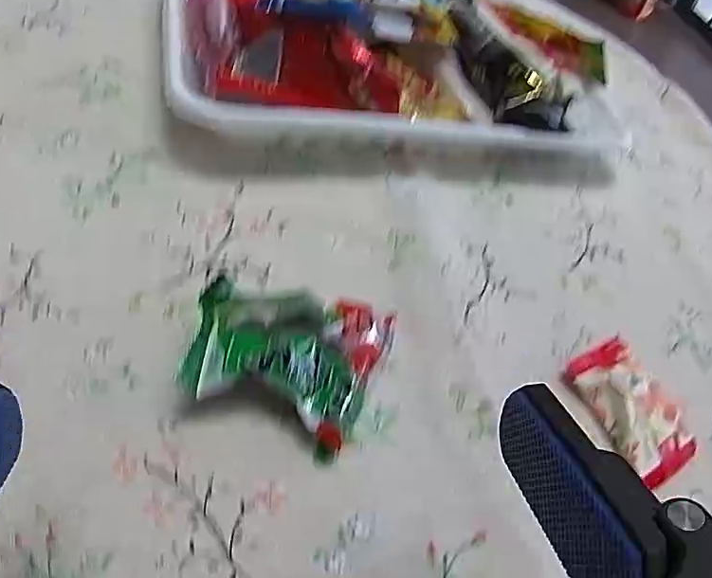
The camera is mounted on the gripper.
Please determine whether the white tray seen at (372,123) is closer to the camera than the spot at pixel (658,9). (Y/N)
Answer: Y
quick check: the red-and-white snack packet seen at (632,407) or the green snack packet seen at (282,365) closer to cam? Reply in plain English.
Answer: Between the red-and-white snack packet seen at (632,407) and the green snack packet seen at (282,365), the one more in the foreground is the green snack packet.
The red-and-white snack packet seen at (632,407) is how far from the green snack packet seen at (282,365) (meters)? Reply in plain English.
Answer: The segment joining the green snack packet seen at (282,365) and the red-and-white snack packet seen at (632,407) has a length of 0.154 m.
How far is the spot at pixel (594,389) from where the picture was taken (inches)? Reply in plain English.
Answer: Measured from the camera, the spot at pixel (594,389) is 9.2 in away.
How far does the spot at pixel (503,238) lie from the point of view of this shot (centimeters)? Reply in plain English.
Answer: The spot at pixel (503,238) lies at roughly 27.6 cm from the camera.
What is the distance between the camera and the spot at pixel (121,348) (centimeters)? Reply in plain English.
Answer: Measured from the camera, the spot at pixel (121,348) is 19.0 cm away.
